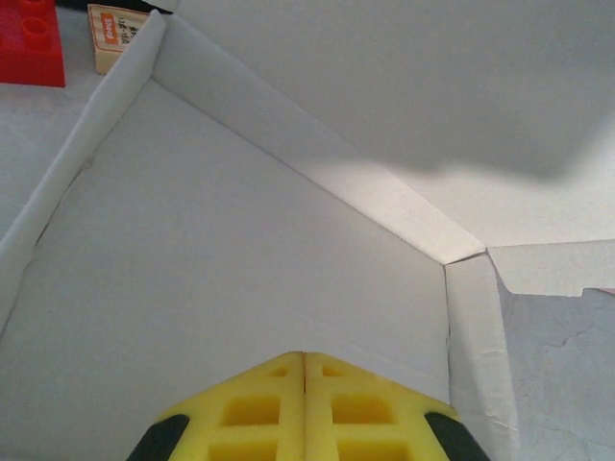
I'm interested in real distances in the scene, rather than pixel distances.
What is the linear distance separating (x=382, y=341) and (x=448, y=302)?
2.23 inches

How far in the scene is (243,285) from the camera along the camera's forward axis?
6.58 inches

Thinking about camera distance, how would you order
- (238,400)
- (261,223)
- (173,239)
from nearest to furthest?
(238,400), (173,239), (261,223)

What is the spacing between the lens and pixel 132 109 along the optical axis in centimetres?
17.6

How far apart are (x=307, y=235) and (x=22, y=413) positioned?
0.130 meters

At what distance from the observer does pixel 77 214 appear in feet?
0.483

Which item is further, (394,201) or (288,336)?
(394,201)

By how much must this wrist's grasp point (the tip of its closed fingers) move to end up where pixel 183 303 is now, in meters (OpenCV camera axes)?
(-0.049, -0.006, 0.060)

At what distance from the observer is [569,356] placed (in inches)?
9.87

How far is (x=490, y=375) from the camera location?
20.5cm

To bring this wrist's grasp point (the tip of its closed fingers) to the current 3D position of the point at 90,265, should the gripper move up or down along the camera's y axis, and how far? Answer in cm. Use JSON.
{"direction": "up", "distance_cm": 2.2}

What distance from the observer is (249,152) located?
7.75 inches

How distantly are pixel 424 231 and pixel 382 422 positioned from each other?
15.8cm

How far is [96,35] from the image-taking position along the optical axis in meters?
0.166

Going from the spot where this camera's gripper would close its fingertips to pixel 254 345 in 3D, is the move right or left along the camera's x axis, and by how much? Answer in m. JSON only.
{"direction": "left", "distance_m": 0.021}

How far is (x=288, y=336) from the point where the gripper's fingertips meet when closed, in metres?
0.076

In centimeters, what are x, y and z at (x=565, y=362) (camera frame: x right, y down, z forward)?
(17.4, 8.7, 24.7)

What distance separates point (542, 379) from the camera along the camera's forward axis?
23.0 cm

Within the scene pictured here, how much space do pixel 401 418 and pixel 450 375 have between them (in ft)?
0.519

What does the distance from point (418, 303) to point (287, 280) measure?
0.079m

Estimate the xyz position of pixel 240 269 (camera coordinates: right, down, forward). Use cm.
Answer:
(-2.7, 1.7, 16.9)

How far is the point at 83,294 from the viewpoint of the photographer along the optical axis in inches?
5.42

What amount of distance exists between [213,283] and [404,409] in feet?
0.366

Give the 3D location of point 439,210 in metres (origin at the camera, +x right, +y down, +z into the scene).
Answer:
(0.072, -0.011, 0.197)

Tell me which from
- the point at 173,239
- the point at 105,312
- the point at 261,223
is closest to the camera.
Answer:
the point at 105,312
